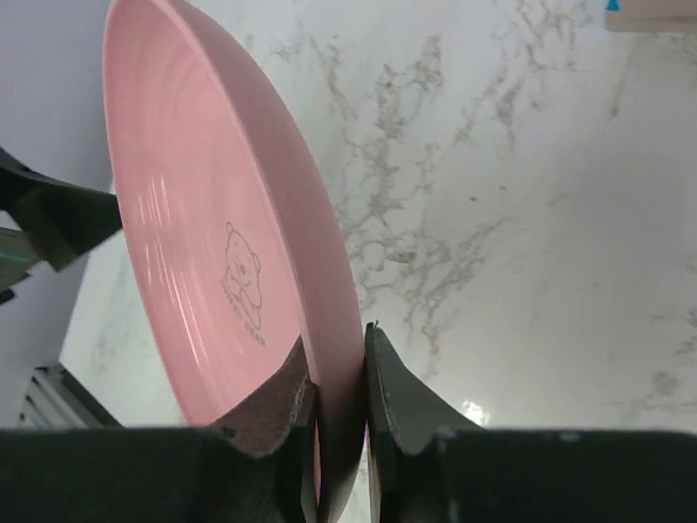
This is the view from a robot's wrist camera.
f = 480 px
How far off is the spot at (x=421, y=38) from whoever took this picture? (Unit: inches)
Around 16.0 in.
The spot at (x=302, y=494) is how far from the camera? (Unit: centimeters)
The camera is 7.0 cm from the spot at (x=302, y=494).
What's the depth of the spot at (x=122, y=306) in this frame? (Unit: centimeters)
The spot at (x=122, y=306) sits about 60.3 cm away.
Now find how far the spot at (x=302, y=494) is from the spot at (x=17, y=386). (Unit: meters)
Best guess: 0.812 m.
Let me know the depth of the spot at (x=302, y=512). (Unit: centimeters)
Looks like 7.0 cm.
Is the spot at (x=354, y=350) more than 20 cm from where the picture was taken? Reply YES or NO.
NO.
